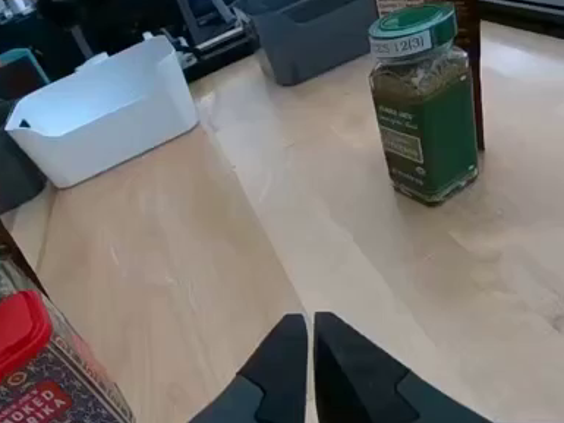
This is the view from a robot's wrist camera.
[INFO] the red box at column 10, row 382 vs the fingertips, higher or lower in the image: lower
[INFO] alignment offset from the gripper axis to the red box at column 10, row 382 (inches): left by 4.5, then down by 2.5
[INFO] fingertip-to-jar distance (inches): 6.8
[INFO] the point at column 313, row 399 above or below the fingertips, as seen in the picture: below
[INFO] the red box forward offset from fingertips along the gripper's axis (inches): 2.6
